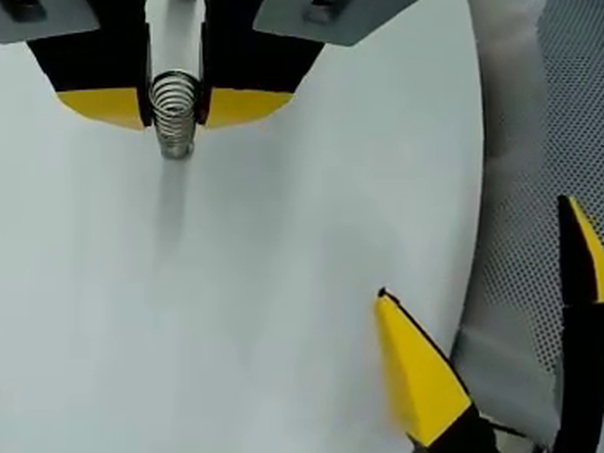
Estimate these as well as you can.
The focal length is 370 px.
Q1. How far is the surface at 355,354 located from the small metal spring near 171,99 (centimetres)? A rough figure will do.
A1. The surface at 355,354 and the small metal spring near 171,99 sit about 18 centimetres from each other.

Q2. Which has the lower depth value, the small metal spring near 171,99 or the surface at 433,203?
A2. In the comparison between the small metal spring near 171,99 and the surface at 433,203, the closer to the camera is the small metal spring near 171,99.

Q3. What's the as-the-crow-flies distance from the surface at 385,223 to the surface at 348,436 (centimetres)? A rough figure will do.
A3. As the crow flies, the surface at 385,223 to the surface at 348,436 is 14 centimetres.

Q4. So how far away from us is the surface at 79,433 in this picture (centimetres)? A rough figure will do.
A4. From the lens, the surface at 79,433 is about 17 centimetres away.

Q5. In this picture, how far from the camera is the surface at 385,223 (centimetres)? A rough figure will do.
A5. The estimated depth of the surface at 385,223 from the camera is 21 centimetres.

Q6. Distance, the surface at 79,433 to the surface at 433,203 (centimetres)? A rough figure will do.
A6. The surface at 79,433 and the surface at 433,203 are 27 centimetres apart.

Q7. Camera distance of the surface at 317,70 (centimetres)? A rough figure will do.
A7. Relative to the camera, the surface at 317,70 sits at a depth of 20 centimetres.

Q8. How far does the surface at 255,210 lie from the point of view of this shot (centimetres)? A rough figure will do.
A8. The image puts the surface at 255,210 at a depth of 19 centimetres.

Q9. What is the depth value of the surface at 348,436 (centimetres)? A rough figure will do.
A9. The camera depth at the surface at 348,436 is 22 centimetres.

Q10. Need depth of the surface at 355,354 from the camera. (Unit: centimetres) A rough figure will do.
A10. Along the camera's viewing axis, the surface at 355,354 is 21 centimetres out.

